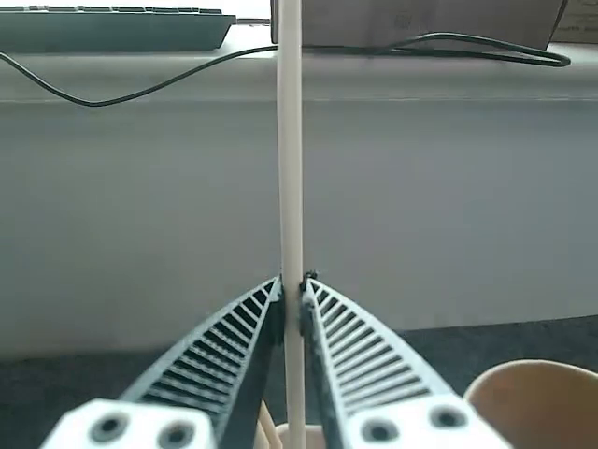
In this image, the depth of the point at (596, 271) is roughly 42.9 centimetres.
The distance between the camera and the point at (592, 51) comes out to 32.2 centimetres.
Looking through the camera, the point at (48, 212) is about 33.4 centimetres away.
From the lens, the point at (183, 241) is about 36.0 centimetres away.
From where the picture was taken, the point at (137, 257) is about 36.3 centimetres away.
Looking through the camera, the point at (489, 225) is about 38.6 centimetres away.
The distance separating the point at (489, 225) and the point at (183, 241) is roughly 27.3 centimetres.
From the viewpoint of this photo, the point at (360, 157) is 33.7 centimetres away.
